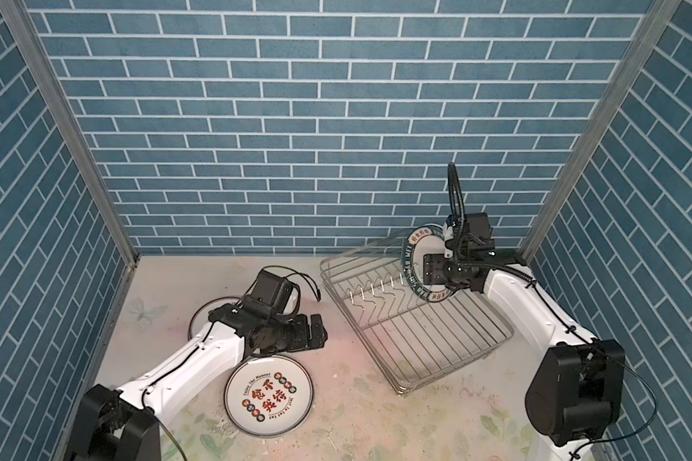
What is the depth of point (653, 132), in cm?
81.1
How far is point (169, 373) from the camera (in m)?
0.51
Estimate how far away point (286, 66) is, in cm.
85.7
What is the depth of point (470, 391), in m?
0.96
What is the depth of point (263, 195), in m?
1.10
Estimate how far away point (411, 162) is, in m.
1.03
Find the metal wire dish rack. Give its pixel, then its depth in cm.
(414, 338), 103.2 cm
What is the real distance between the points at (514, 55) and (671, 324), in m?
0.60
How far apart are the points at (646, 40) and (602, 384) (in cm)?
72.4
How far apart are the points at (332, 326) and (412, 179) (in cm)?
43.1
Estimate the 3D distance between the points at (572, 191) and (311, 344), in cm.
80.9
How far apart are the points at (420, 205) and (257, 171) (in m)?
0.45
